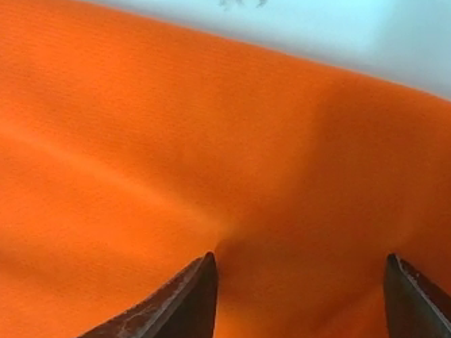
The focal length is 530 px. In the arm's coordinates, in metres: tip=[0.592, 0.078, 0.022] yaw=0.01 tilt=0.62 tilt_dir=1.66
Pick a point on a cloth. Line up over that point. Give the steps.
Cloth: at (72, 148)
Going straight down, the gripper lands at: (299, 265)
Offset right in the picture ≈ -0.064 m
Offset up in the picture ≈ 0.034 m
Picture right, in the arm's axes = (cos(yaw), sin(yaw)) = (cos(0.01), sin(0.01)) = (1.000, 0.010)
Picture up, in the arm's axes = (-sin(yaw), cos(yaw)) = (-0.010, 1.000)
Move = offset right * picture right + offset up * picture up = -0.064 * (1.000, 0.010) + 0.034 * (-0.010, 1.000) = (-0.064, 0.033) m
Goal = tip + move = (0.592, 0.078) + (-0.064, 0.033) = (0.528, 0.111) m
Distance to move = sqrt((-0.064)^2 + 0.033^2) = 0.072 m
Lined up before the move (within 0.02 m)? 0.072 >= 0.02, so no
